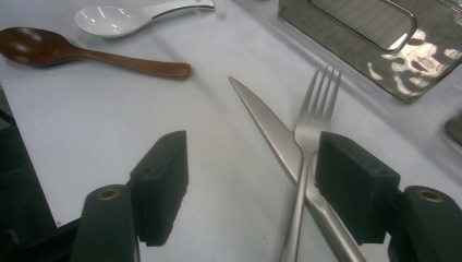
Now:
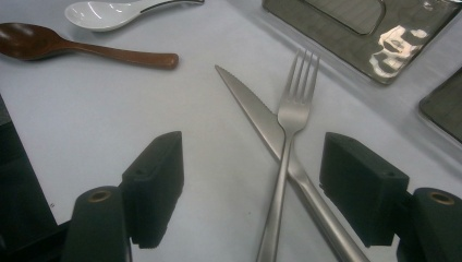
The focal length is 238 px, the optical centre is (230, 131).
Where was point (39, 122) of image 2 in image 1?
[47, 133]
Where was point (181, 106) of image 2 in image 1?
[193, 120]
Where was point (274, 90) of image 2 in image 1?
[290, 105]
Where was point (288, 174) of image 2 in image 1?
[305, 197]
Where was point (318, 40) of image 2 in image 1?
[337, 53]
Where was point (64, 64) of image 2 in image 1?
[73, 72]
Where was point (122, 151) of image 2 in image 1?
[131, 166]
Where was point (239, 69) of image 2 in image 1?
[253, 81]
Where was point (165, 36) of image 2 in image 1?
[176, 44]
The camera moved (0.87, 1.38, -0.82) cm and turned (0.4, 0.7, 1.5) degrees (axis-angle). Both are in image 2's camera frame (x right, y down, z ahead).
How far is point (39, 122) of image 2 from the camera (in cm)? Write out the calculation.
In image 1: (47, 133)
Lens distortion: small
Without the rotation = (47, 133) rotated by (-0.4, -0.7, -1.5) degrees = (42, 140)
Disparity in y = 140 − 122 = 18 px
Pixels from centre = 140 − 131 = 9 px
Depth = (focal length × move down − pixels from centre × move ahead) ÷ disparity = (238 × 1.38 − 9 × (-0.82)) ÷ 18 = (328.44 − (-7.38)) ÷ 18 = 335.82 ÷ 18 = 18.7 cm
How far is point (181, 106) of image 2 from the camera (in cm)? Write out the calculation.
In image 1: (193, 120)
Lens distortion: small
Without the rotation = (193, 120) rotated by (-0.4, -0.7, -1.5) degrees = (190, 123)
Disparity in y = 123 − 106 = 17 px
Pixels from centre = 123 − 131 = -8 px
Depth = (focal length × move down − pixels from centre × move ahead) ÷ disparity = (238 × 1.38 − (-8) × (-0.82)) ÷ 17 = (328.44 − 6.56) ÷ 17 = 321.88 ÷ 17 = 18.9 cm
